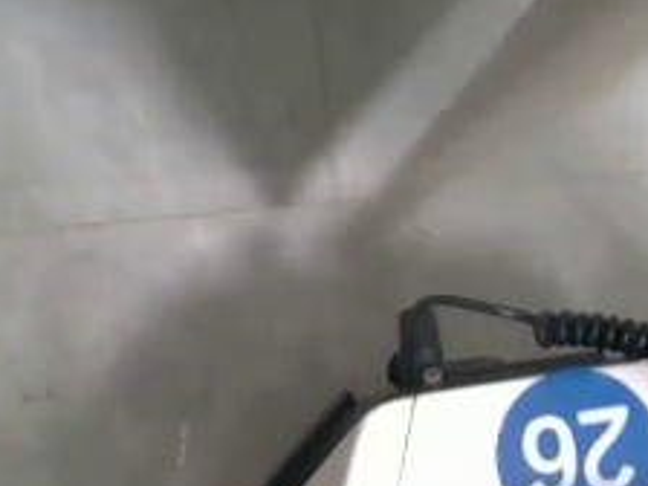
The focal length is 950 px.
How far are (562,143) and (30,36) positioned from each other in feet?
1.426

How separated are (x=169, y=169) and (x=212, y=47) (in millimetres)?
100

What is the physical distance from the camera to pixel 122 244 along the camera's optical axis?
2.410ft

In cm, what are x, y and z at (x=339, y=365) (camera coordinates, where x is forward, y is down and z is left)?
(76.1, 10.0, -1.1)

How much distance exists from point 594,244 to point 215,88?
34.0 centimetres

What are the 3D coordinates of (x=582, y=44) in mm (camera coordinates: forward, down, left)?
(813, -158, -208)

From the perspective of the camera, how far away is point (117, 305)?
2.395 feet

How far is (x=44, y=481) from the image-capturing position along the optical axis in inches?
27.85

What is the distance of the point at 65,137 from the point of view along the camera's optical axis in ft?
2.402

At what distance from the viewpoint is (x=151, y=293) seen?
2.414ft

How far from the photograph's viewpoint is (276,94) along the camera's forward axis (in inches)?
30.09

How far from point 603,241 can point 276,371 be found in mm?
298

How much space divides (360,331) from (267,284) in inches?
3.31

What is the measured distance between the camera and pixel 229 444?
737mm

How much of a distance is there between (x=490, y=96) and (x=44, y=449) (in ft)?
1.487

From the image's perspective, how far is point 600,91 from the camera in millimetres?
820

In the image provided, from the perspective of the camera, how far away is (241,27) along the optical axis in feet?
2.495

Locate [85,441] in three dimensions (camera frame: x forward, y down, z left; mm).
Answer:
(716, 154, 187)
